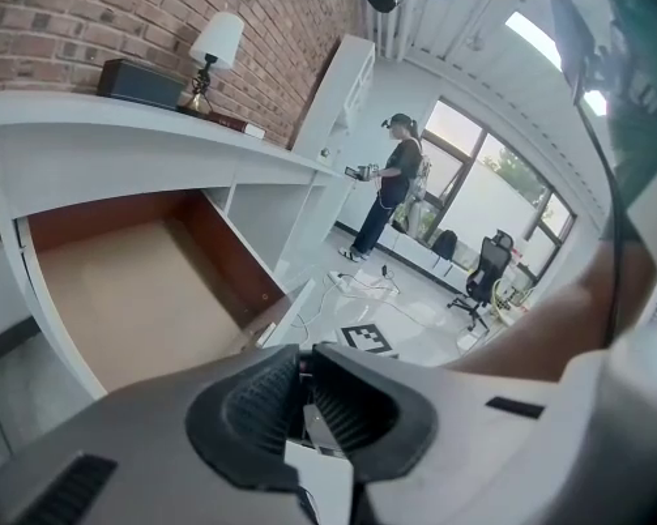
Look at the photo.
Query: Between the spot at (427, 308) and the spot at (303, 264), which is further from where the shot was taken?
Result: spot at (427, 308)
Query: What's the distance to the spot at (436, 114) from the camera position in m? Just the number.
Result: 2.37
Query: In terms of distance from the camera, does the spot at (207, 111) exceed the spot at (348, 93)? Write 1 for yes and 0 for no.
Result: 0
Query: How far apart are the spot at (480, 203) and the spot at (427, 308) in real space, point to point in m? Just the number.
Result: 2.12
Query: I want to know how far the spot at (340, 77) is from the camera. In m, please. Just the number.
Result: 1.22
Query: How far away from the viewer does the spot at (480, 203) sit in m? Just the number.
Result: 2.80
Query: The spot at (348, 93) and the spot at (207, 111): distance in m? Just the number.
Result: 1.27
